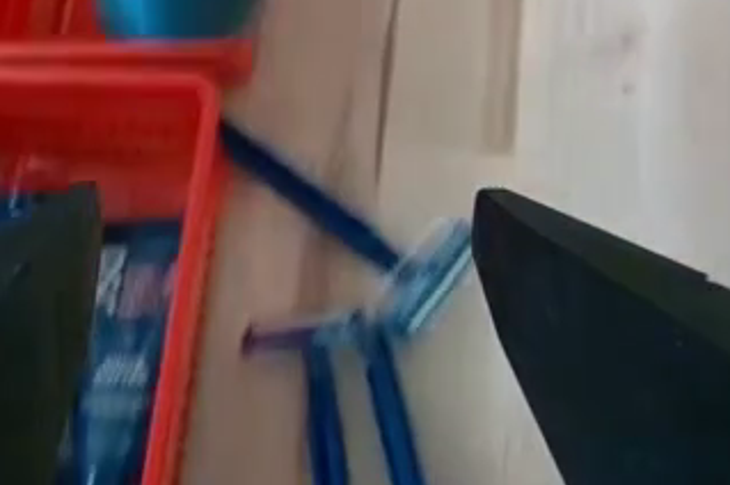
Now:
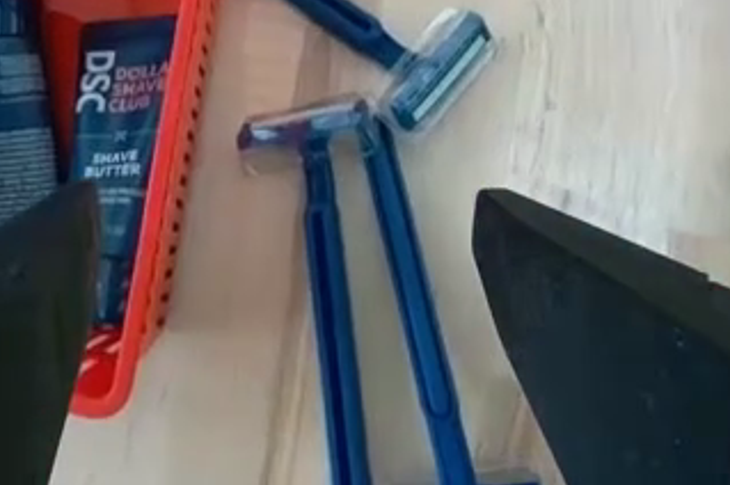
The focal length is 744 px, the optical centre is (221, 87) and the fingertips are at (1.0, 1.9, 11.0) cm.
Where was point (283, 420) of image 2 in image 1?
out of view
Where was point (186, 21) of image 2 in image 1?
[191, 234]
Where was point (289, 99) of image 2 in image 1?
[291, 301]
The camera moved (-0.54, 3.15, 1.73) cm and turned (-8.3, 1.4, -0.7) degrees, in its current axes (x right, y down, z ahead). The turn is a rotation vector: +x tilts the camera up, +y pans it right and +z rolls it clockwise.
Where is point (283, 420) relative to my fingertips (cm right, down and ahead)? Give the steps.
In image 1: out of view, so can't triangulate
Depth by eye: about 21.6 cm
Right of the camera = (x - centre x) * depth / focal length = (283 - 221) * 21.6 / 744 = 1.8 cm
Down from the camera = (y - centre y) * depth / focal length = (420 - 87) * 21.6 / 744 = 9.7 cm
Offset = (right, down, depth) - fingertips = (1.8, 9.7, 21.6) - (1.0, 1.9, 11.0) = (0.8, 7.8, 10.6) cm
Between the fingers? no
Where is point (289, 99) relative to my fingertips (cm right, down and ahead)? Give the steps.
In image 1: (291, 301)
Lens distortion: small
Corrected for the turn = (291, 301) rotated by (8.3, -1.4, 0.7) degrees = (269, 189)
Disparity in y = 189 - 99 = 90 px
Pixels from centre = 189 - 87 = 102 px
Depth = (focal length * move down - pixels from centre * move ahead) / disparity = (744 * 3.15 - 102 * 1.73) / 90 = (2343.6 - 176.46) / 90 = 2167.14 / 90 = 24.1 cm
Right of the camera = (x - centre x) * depth / focal length = (289 - 221) * 24.1 / 744 = 2.2 cm
Down from the camera = (y - centre y) * depth / focal length = (99 - 87) * 24.1 / 744 = 0.4 cm
Offset = (right, down, depth) - fingertips = (2.2, 0.4, 24.1) - (1.0, 1.9, 11.0) = (1.2, -1.5, 13.1) cm
Between the fingers? no
